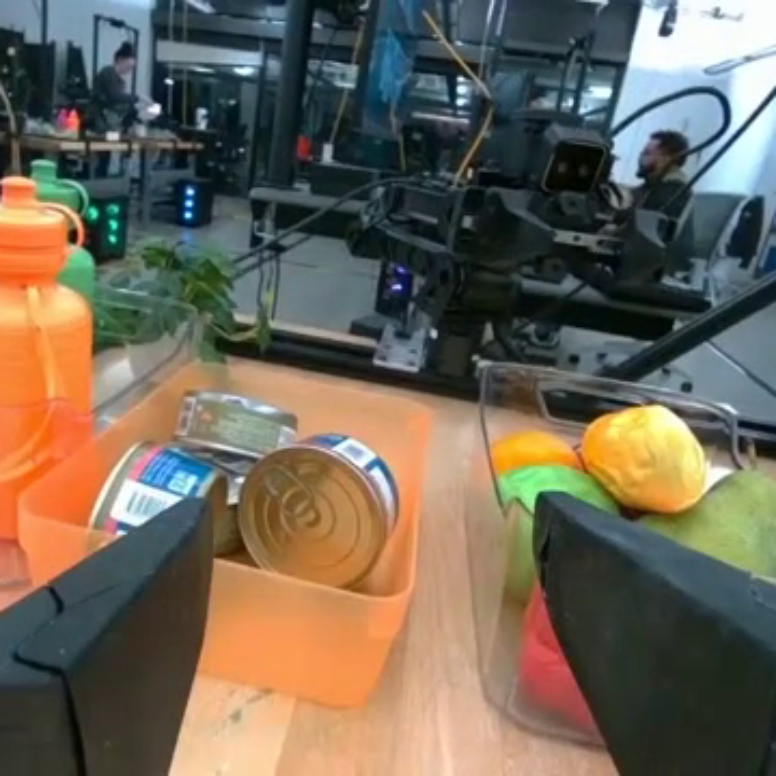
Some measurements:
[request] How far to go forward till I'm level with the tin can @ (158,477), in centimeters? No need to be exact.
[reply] The approach-axis offset between the TCP and the tin can @ (158,477) is 20 centimeters.
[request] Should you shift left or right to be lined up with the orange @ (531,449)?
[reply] To reach the orange @ (531,449), the hand has to go right.
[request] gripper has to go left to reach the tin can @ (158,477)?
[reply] yep
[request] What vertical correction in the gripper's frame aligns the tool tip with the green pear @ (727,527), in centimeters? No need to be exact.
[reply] The up/down offset of the green pear @ (727,527) from the tool axis, in the tool frame, is 13 centimeters down.
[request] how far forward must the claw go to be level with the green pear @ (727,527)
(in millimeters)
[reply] Along the gripper's pointing direction, the green pear @ (727,527) lies ahead of the fingertips by 209 millimeters.
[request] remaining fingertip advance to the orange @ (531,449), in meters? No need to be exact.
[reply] Looking down the gripper's axis, the fingertips are behind the orange @ (531,449) by 0.32 meters.
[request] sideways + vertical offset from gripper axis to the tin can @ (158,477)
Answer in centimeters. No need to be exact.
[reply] To line the gripper up with the tin can @ (158,477) in its own frame, it should move 8 centimeters to the left and 9 centimeters down.
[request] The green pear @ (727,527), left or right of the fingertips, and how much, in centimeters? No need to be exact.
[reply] For the fingers to line up with the green pear @ (727,527), the hand should shift 20 centimeters to the right.
